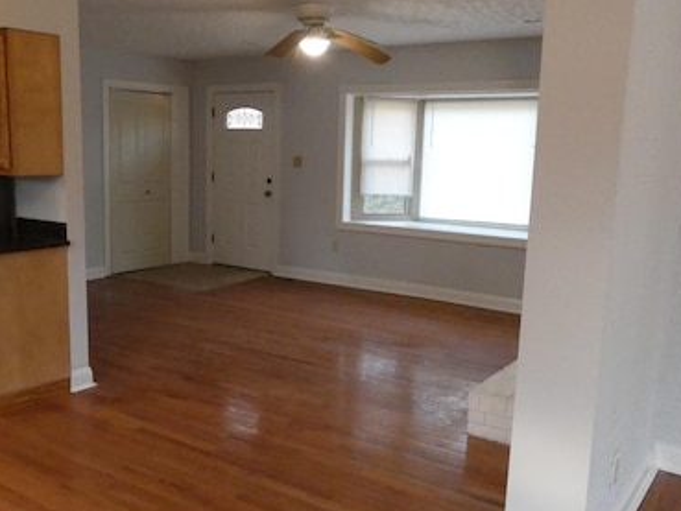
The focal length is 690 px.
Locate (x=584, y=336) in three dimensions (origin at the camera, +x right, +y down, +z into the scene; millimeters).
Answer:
(740, 249, 2169)

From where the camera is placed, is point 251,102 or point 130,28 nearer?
point 130,28

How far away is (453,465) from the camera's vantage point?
10.6ft

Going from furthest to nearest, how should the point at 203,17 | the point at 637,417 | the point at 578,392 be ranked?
the point at 203,17 → the point at 637,417 → the point at 578,392

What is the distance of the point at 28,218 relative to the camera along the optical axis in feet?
13.0

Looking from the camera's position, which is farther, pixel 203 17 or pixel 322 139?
pixel 322 139

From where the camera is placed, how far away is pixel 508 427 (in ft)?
11.2

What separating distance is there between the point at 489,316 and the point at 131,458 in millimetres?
3770

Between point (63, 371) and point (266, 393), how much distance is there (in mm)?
1177

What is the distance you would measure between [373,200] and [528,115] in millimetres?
1712

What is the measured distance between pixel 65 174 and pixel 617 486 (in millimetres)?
3082

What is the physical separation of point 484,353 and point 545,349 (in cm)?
284

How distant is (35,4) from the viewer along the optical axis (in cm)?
352

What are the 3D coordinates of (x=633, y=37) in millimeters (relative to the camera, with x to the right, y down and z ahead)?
(838, -625, 2061)

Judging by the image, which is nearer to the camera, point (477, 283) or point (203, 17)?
point (203, 17)

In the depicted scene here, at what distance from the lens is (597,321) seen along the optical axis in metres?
2.15

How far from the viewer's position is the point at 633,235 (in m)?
2.38

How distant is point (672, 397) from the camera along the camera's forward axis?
3282mm

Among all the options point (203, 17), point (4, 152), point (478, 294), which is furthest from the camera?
point (478, 294)

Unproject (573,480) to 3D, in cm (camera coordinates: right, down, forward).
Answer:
(73, 71, 224)

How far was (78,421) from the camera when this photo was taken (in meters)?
3.52

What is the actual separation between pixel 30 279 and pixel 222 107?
14.7 ft

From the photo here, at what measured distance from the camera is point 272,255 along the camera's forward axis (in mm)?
7618
